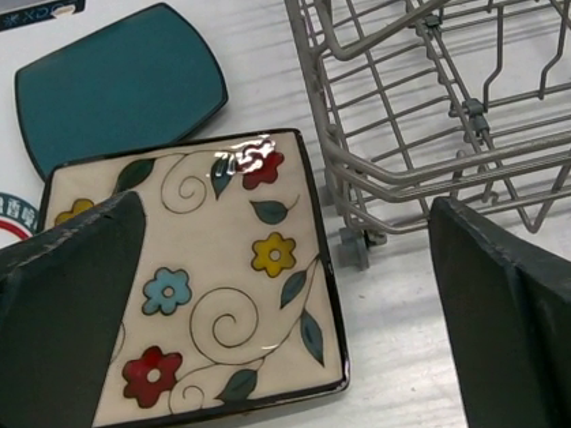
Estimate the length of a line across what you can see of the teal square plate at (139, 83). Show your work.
Real size ≈ 18.5 cm
Opposite edges: (23, 137), (210, 52)
Size in pixels = sqrt((210 - 23)^2 + (137 - 52)^2) = 205 px
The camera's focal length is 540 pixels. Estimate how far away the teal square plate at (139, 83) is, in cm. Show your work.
Distance from the camera = focal length * real size / size in pixels = 540 * 18.5 / 205 = 48.7 cm
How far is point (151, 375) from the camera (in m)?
0.341
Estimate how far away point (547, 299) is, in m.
0.077
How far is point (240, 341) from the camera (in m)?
0.352
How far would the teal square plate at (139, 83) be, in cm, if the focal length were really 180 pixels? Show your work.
Distance from the camera = focal length * real size / size in pixels = 180 * 18.5 / 205 = 16.2 cm
